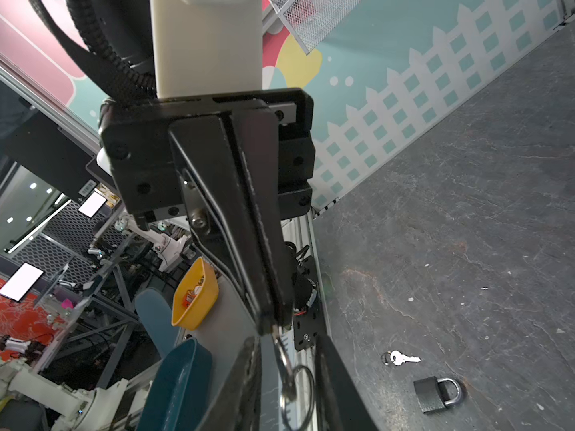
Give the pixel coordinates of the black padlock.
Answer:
(435, 394)
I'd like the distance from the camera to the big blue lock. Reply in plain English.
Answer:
I don't see any big blue lock in this image.
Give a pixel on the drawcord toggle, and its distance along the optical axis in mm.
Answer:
I can't tell, because I don't see any drawcord toggle.
